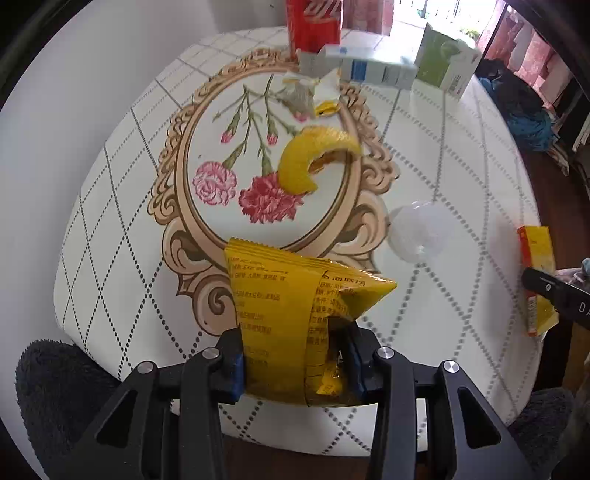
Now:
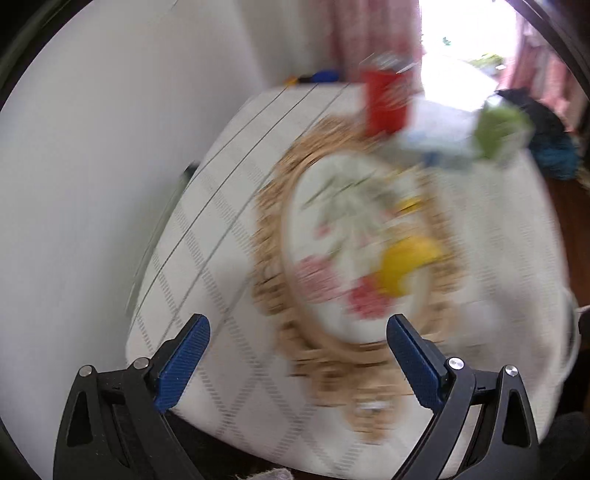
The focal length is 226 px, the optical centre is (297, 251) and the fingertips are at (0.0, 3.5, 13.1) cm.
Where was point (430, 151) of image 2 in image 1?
[359, 62]
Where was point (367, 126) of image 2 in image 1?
[292, 46]
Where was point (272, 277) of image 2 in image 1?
[166, 189]
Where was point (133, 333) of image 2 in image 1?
[58, 274]
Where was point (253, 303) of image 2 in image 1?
[147, 217]
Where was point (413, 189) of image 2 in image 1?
[336, 97]
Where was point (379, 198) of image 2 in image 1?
[294, 103]
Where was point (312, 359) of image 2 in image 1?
[195, 274]
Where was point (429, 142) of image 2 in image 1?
[358, 55]
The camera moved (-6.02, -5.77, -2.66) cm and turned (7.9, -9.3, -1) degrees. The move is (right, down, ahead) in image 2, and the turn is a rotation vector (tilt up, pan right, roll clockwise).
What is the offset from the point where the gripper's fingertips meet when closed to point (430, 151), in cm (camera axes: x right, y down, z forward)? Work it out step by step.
Match in image 1: (359, 62)
Lens distortion: too large to triangulate
Depth by eye ≈ 20.4 cm
Right of the camera ≈ 15.0 cm
Down from the camera ≈ -11.1 cm
From the fingertips = (right, down, depth) − fingertips = (15.0, -11.1, 20.4) − (0.0, 3.5, 13.1) = (15.0, -14.6, 7.3) cm
Between the fingers? no
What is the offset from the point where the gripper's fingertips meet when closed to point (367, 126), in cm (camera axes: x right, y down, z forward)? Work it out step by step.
Match in image 1: (292, 46)
Lens distortion: too large to triangulate
Depth by eye ≈ 24.2 cm
Right of the camera ≈ 8.8 cm
Down from the camera ≈ -15.6 cm
From the fingertips = (right, down, depth) − fingertips = (8.8, -15.6, 24.2) − (0.0, 3.5, 13.1) = (8.8, -19.1, 11.1) cm
Between the fingers? no
